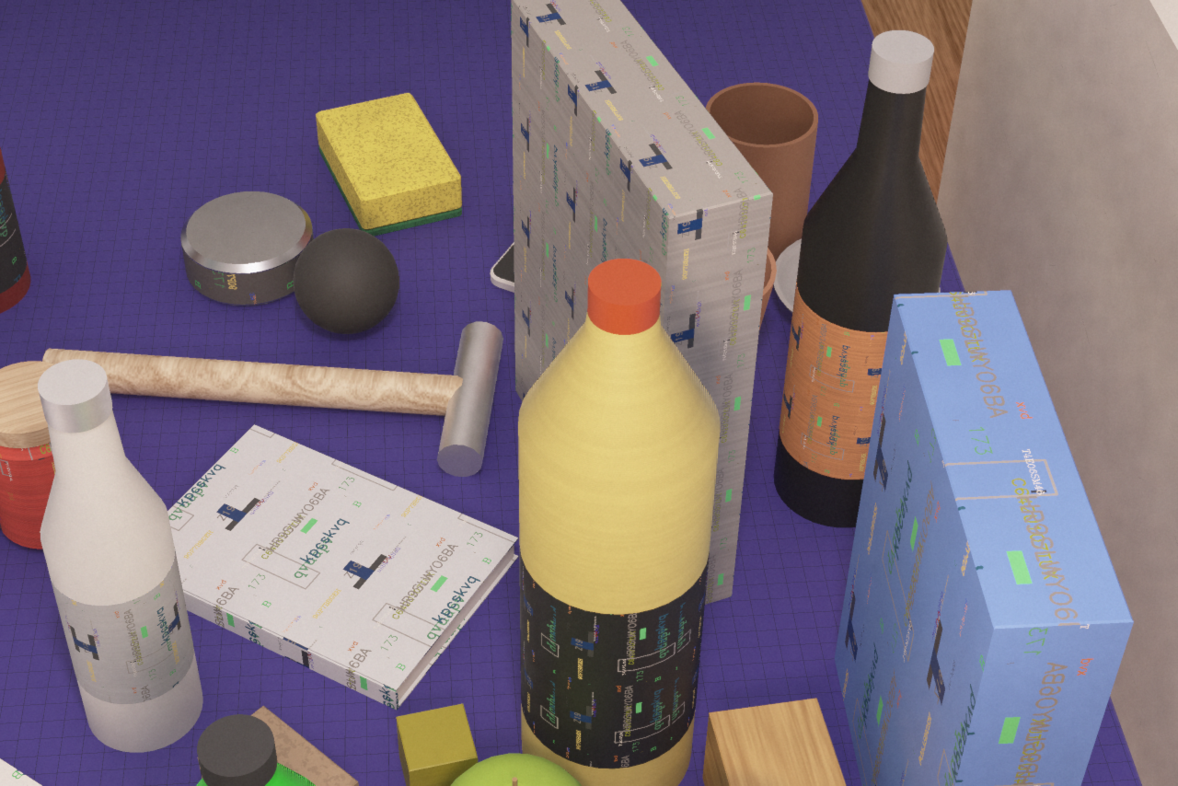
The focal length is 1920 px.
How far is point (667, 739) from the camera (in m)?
0.936
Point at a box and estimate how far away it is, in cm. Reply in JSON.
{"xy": [974, 565], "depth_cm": 74.5}
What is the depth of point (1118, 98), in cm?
130.6
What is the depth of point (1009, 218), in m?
1.568
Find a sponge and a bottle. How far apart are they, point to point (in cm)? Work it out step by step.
Sponge: pixel (388, 165), depth ~ 130.3 cm
Bottle: pixel (615, 541), depth ~ 82.4 cm
Difference in the image plane ~ 26.3 cm
Depth difference = 130.3 - 82.4 = 47.9 cm
Total distance = sqrt(difference in the image plane**2 + depth difference**2) = sqrt(26.3**2 + 47.9**2) = 54.6 cm
